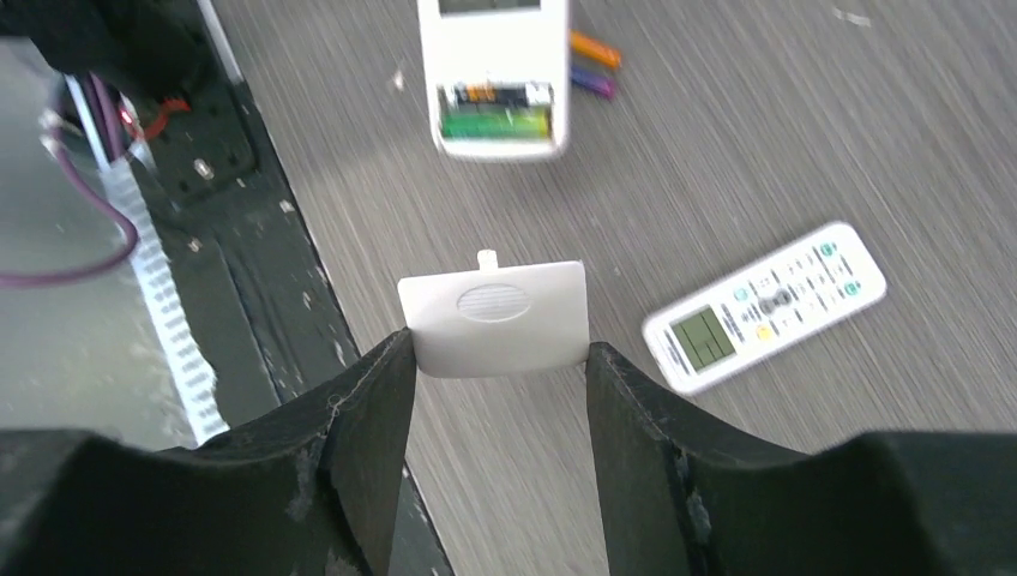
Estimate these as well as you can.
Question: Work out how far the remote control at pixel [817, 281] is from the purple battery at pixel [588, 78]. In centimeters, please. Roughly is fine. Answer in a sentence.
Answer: The direct distance between the remote control at pixel [817, 281] and the purple battery at pixel [588, 78] works out to 18 cm.

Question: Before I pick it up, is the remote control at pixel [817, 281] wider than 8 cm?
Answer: No

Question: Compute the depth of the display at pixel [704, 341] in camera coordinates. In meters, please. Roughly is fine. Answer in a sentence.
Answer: The display at pixel [704, 341] sits 0.29 m from the camera.

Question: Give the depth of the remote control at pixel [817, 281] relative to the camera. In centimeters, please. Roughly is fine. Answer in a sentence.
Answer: Relative to the camera, the remote control at pixel [817, 281] sits at a depth of 29 cm.

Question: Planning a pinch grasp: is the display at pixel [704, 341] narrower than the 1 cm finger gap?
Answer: No

